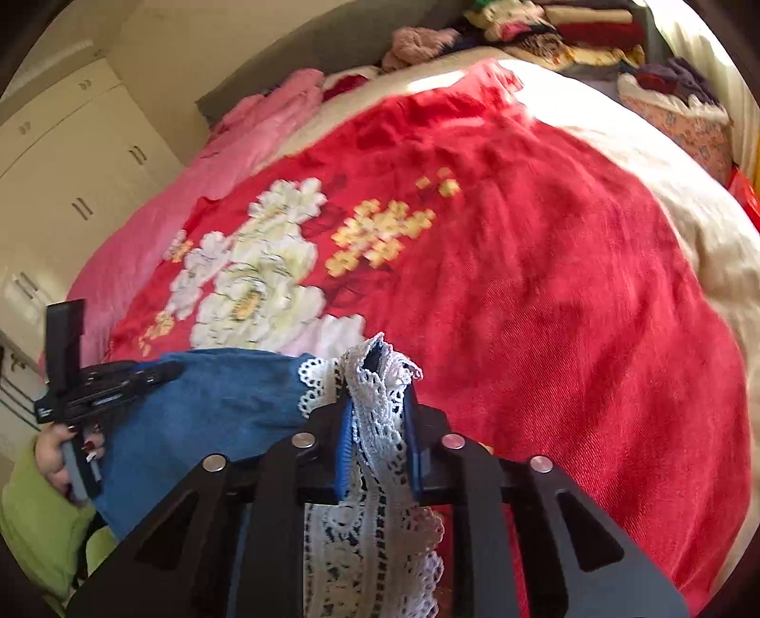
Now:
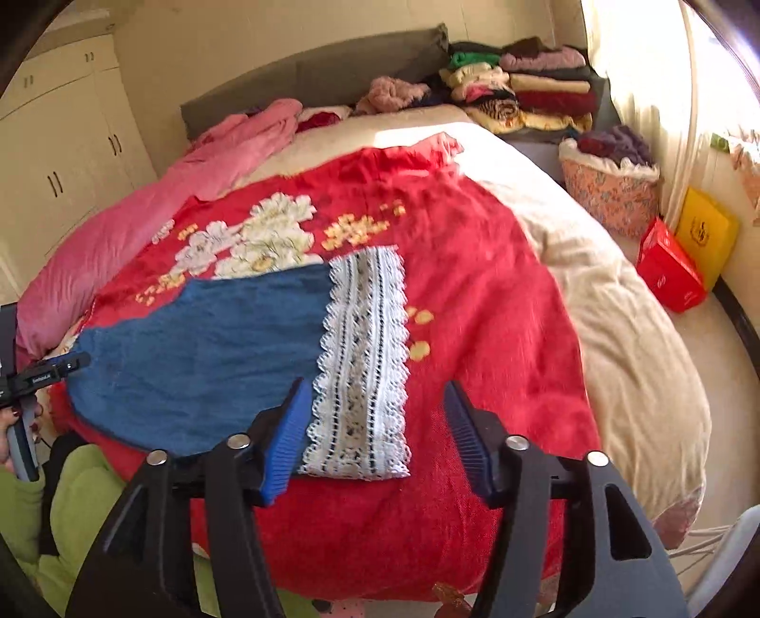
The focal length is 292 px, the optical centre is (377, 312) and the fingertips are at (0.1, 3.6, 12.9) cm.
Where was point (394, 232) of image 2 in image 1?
[442, 239]
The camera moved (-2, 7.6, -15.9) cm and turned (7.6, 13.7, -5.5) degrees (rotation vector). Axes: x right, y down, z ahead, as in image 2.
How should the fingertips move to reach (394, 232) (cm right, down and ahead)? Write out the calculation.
Match in image 1: (442, 239)
Lens distortion: small
Without the rotation = (442, 239) rotated by (-7.6, -13.7, 5.5) degrees = (375, 283)
Disparity in y = 283 - 232 = 51 px
Pixels from centre = 283 - 312 = -29 px
Depth = (focal length * move down - pixels from centre * move ahead) / disparity = (292 * 7.6 - (-29) * (-15.9)) / 51 = (2219.2 - 461.1) / 51 = 1758.1 / 51 = 34.5 cm
Right of the camera ~ 2.1 cm
Down from the camera ~ -9.7 cm
From the fingertips = (right, down, depth) - fingertips = (2.1, -9.7, 34.5) - (0.1, 3.6, 12.9) = (2.0, -13.3, 21.6) cm
Between the fingers? no
